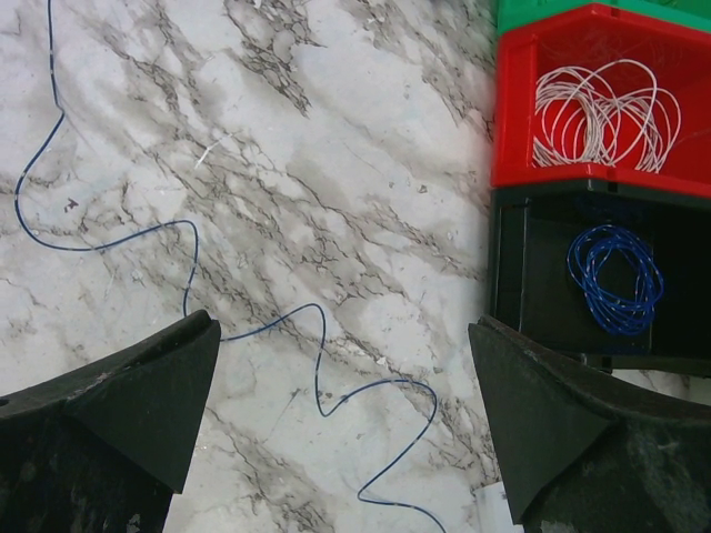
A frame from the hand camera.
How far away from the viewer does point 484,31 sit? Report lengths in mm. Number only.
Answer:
360
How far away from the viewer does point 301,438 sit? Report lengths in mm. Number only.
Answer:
301
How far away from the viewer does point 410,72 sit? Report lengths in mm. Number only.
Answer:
342
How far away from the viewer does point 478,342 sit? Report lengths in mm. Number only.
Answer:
139
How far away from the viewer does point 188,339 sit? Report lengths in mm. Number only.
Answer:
127
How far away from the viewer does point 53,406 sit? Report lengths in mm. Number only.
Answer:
75
